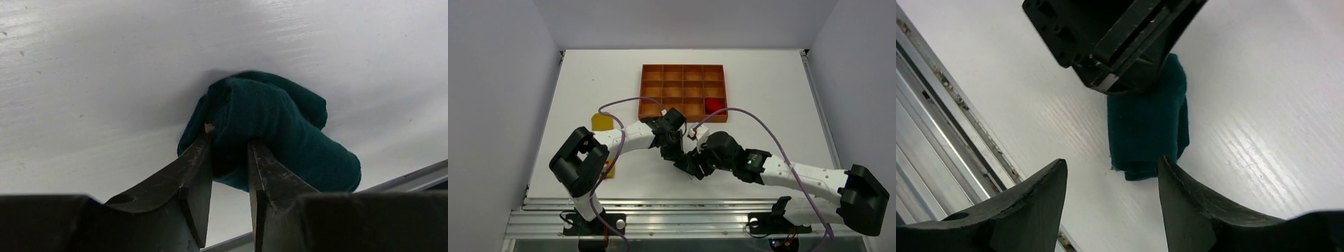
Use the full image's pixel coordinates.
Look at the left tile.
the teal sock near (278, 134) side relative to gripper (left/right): right
